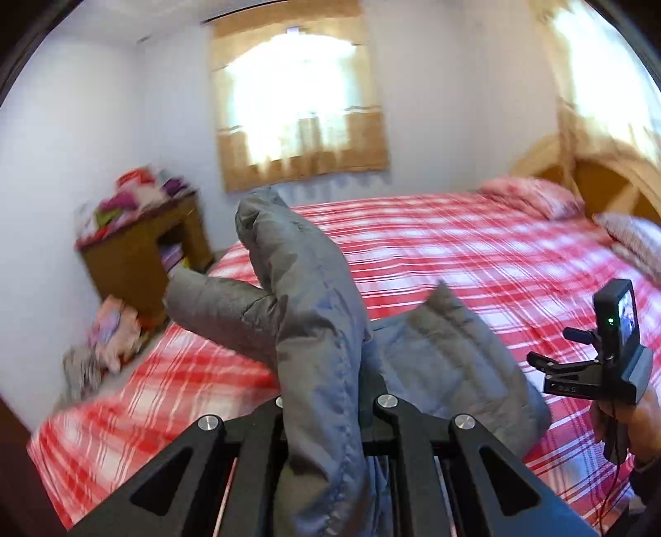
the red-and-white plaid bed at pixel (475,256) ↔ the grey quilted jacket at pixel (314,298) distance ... 2 ft
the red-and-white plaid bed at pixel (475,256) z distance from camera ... 2 ft
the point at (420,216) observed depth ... 3 ft
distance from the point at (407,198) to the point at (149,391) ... 5 ft
